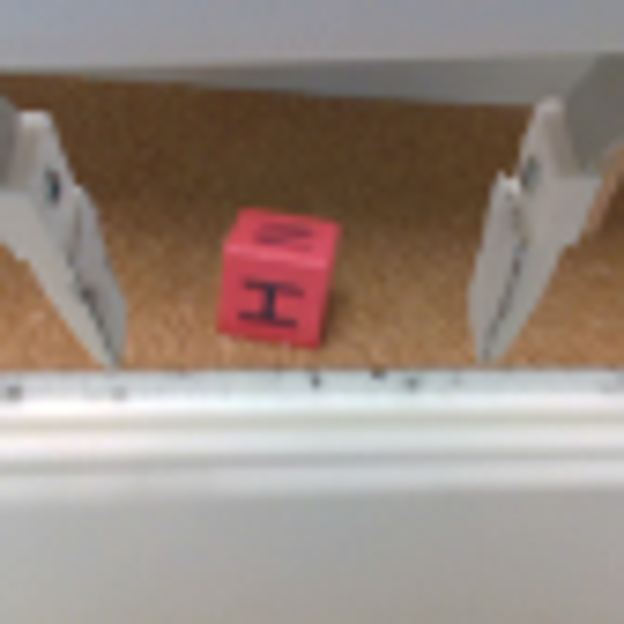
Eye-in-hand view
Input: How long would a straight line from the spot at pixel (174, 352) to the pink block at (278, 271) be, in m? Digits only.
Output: 0.046
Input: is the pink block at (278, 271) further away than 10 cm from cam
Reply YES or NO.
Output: YES
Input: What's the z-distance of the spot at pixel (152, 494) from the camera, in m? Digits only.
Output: 0.238
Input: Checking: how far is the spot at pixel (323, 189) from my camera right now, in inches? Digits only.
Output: 15.2
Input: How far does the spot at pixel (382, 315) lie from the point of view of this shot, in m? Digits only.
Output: 0.297
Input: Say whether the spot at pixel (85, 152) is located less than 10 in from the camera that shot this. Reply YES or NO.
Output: NO
